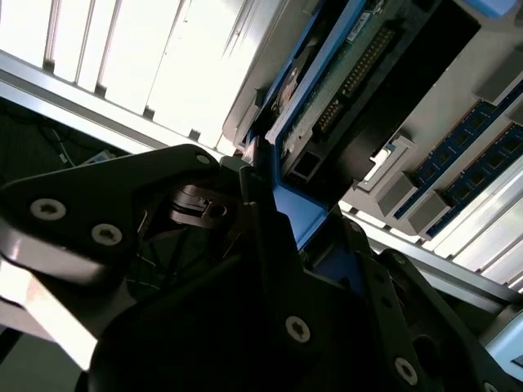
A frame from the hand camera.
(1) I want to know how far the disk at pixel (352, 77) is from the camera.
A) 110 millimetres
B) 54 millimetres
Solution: A
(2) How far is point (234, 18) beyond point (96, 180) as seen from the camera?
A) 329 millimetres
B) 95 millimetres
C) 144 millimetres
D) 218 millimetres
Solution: C
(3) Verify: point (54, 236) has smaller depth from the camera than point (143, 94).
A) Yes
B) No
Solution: A
